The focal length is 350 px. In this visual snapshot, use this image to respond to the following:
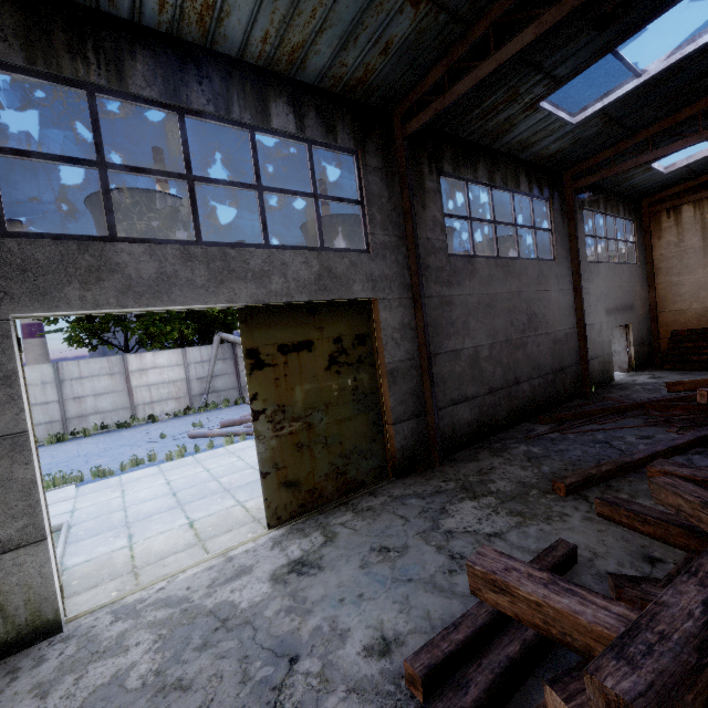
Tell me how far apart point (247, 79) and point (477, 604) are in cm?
810

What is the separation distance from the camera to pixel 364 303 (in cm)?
744

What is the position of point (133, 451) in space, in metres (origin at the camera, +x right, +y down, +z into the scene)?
(-8.16, 3.62, 13.09)

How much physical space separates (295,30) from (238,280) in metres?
3.98

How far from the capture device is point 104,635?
13.8ft

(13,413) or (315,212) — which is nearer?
(13,413)

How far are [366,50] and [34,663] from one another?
9.69 meters

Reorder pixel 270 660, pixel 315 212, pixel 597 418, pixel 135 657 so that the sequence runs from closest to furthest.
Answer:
1. pixel 270 660
2. pixel 135 657
3. pixel 315 212
4. pixel 597 418

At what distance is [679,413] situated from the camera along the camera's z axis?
30.1ft

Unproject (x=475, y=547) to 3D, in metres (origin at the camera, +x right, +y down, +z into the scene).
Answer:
(1.71, 2.73, 5.00)

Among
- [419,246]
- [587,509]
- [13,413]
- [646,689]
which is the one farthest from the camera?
[419,246]

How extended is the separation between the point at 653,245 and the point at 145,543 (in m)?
22.7

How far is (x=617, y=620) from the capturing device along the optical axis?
5.82 ft

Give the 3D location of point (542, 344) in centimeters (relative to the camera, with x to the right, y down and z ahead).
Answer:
(597, -30, 1121)

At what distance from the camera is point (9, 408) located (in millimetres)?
4121

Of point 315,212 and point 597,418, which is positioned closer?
point 315,212

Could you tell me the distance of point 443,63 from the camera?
6.59 meters

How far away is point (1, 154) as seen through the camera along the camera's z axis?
4191 mm

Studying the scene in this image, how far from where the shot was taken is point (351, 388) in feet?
23.6

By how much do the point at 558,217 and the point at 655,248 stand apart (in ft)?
29.1

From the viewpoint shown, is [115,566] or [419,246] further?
[419,246]

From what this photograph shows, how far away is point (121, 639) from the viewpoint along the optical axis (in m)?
4.11

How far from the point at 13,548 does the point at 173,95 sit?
630 centimetres
